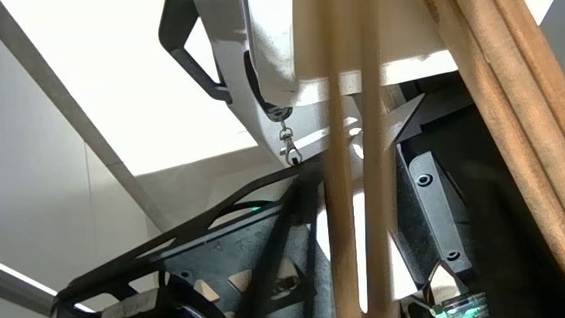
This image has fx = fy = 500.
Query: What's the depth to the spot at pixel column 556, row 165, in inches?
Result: Looks like 4.1 inches.
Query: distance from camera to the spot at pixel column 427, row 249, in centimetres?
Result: Roughly 38.5 centimetres.
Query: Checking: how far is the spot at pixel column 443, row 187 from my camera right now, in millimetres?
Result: That's 346 millimetres.
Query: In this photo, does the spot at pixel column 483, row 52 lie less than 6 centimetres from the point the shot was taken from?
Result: No
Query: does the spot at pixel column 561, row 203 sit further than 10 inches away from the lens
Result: No
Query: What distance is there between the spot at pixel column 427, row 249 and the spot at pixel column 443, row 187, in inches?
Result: approx 2.6 inches
